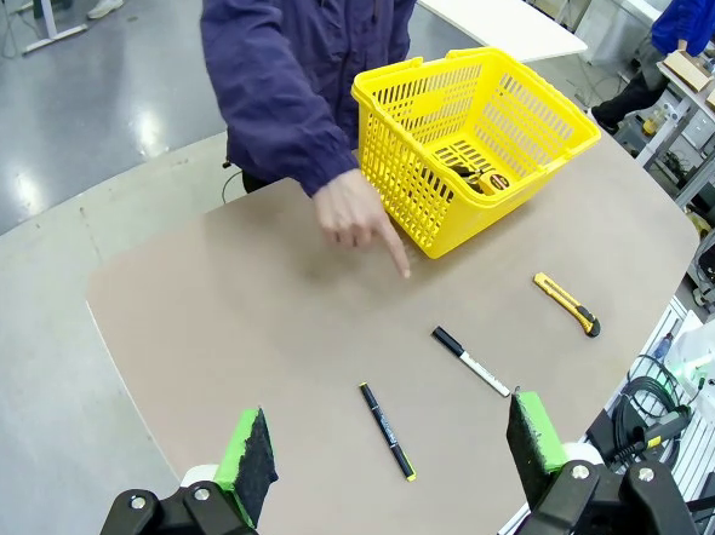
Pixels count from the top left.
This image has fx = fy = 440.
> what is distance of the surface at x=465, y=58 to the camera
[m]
0.638
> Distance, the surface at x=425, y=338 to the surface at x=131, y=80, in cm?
231.2
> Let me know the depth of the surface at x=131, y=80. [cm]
207.0
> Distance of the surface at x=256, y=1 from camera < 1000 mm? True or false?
true
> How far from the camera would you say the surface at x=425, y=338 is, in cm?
58.8
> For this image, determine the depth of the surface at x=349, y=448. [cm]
49.1
